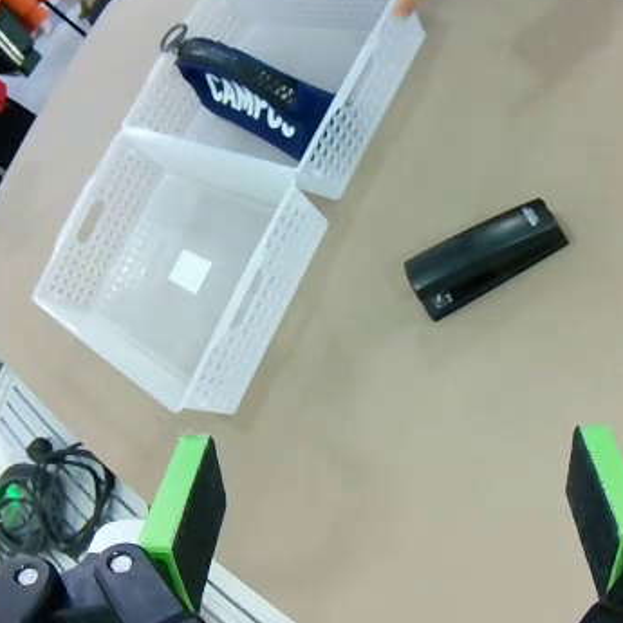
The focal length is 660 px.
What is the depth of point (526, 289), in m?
0.474
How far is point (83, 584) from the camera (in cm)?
9.6
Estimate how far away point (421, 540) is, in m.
0.439
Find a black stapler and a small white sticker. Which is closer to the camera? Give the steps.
Black stapler: pixel (475, 260), depth: about 45.6 cm
Small white sticker: pixel (190, 273), depth: about 64.6 cm
Comparison: 45.6 < 64.6
Closer: black stapler
